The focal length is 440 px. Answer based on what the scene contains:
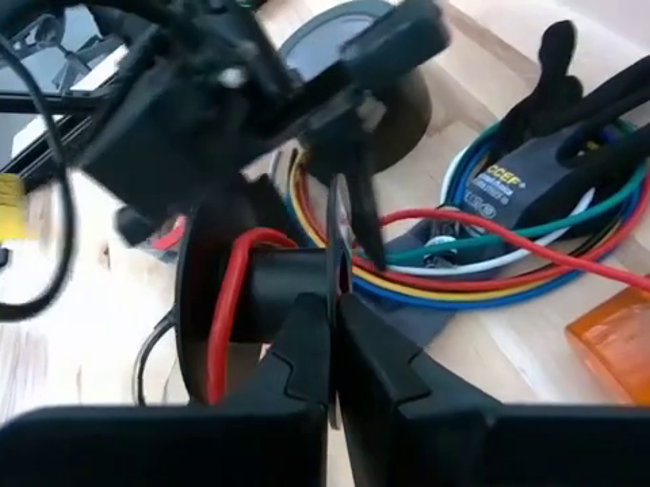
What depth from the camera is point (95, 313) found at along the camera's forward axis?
397 mm

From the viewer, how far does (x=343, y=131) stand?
0.600 feet

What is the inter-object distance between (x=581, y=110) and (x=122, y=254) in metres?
0.389

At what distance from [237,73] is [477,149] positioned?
183mm

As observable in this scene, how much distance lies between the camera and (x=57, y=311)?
423 millimetres

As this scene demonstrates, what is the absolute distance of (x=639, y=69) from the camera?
255mm

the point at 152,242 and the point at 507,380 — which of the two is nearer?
the point at 507,380

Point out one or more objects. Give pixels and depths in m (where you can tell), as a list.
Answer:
- red cord [229, 300]
- grey tape roll [406, 122]: 0.309 m

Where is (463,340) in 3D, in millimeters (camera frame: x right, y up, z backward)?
(77, -54, -253)

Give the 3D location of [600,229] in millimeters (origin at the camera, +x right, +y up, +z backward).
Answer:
(143, 7, -239)

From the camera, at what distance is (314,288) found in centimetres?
11.0

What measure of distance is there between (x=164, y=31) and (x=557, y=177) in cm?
20.5

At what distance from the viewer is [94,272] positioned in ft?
1.396

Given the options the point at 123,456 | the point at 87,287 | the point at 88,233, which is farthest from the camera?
the point at 88,233

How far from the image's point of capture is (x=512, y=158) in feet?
0.845

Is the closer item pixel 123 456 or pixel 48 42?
pixel 123 456

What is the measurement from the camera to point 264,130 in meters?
0.176

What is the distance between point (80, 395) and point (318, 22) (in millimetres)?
362
